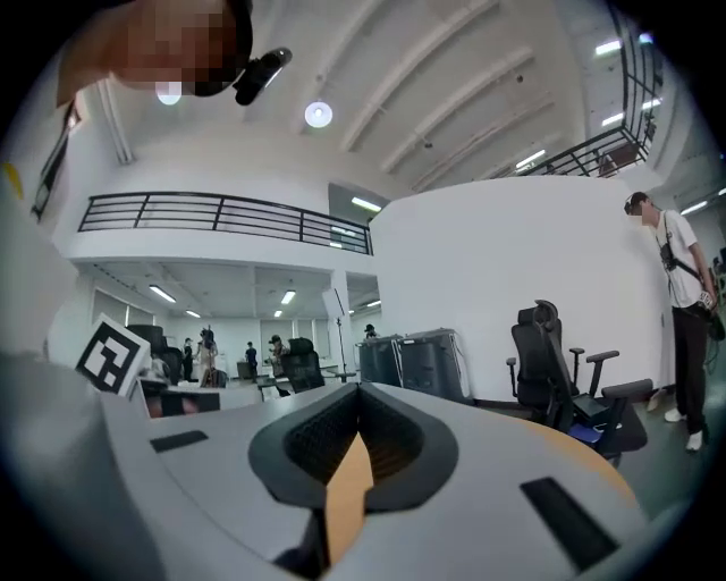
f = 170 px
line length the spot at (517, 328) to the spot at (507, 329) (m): 0.19
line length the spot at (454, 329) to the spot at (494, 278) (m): 0.83
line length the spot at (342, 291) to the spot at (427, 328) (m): 1.59
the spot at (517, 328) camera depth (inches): 55
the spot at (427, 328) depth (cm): 250
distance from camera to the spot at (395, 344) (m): 2.41
